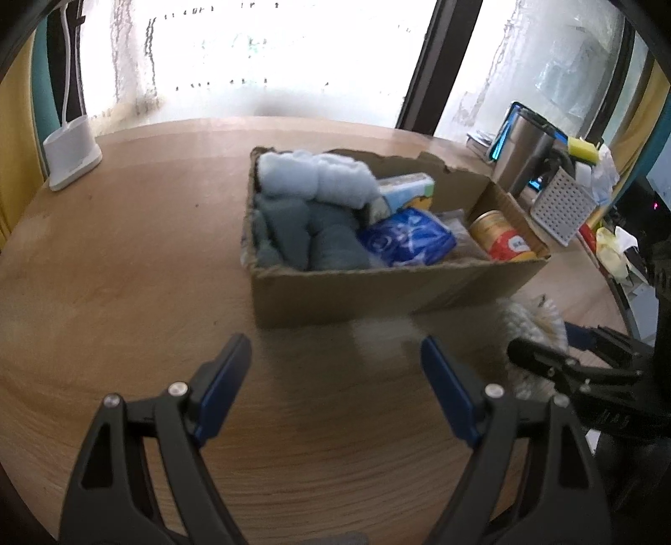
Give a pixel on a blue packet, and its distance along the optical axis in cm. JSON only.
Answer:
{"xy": [407, 239], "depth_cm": 18.3}

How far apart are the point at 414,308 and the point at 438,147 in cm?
41.6

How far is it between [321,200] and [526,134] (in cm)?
39.9

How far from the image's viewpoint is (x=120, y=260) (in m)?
0.167

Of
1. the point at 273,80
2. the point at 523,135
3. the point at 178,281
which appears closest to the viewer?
the point at 178,281

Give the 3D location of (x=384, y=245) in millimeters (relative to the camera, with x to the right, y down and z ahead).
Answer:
(38, -20, 190)

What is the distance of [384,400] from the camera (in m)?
0.152

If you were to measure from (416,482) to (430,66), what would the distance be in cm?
64.0

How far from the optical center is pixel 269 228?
14.3 centimetres

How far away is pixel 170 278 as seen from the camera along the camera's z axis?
17.1cm

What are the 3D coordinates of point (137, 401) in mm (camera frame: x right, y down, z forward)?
(-67, 45, 61)

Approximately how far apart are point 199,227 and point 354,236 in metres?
0.139

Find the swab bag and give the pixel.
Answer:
(529, 323)

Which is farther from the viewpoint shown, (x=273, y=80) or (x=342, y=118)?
(x=342, y=118)

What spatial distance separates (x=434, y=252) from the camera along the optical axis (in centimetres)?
17.5

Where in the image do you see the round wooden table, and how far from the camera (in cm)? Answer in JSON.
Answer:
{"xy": [126, 260], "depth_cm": 16.9}

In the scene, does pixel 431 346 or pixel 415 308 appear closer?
pixel 431 346

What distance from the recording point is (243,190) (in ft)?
0.819

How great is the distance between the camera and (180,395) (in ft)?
0.216

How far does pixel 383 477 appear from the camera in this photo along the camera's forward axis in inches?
4.71
